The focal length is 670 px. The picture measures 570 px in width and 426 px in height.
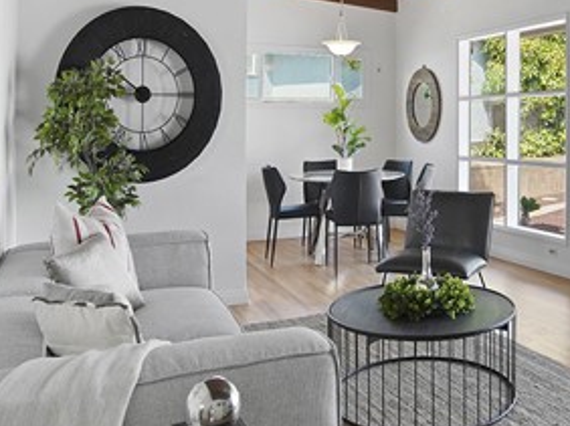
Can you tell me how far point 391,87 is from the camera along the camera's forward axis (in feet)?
25.4

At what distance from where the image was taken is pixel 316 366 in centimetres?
179

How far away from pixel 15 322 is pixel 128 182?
203 cm

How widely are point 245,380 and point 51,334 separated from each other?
0.72 m

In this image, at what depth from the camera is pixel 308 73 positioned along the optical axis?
24.5 feet

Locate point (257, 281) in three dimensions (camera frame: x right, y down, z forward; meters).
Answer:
(-0.18, 0.52, 5.51)

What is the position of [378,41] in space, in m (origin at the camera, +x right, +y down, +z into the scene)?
(1.09, -2.00, 7.64)

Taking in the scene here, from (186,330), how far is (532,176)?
400cm

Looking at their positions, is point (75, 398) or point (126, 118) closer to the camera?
point (75, 398)

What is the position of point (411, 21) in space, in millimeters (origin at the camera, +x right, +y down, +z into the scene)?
(1408, -2162, 7302)

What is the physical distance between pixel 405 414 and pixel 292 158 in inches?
190

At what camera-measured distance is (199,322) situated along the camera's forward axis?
2766 millimetres

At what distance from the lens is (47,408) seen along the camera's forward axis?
1615 millimetres

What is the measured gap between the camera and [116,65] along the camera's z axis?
14.8 feet

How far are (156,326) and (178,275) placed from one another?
753 millimetres

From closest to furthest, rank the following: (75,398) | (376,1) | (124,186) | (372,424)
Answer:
(75,398)
(372,424)
(124,186)
(376,1)

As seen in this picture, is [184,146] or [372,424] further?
[184,146]

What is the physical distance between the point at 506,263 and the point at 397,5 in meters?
3.39

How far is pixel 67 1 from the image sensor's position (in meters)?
4.48

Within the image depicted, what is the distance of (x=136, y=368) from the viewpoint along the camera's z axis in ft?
5.49

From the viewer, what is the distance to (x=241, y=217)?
4.90 metres

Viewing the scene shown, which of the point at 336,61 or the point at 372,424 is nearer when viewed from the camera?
the point at 372,424

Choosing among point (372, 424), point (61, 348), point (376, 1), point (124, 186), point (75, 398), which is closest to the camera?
point (75, 398)
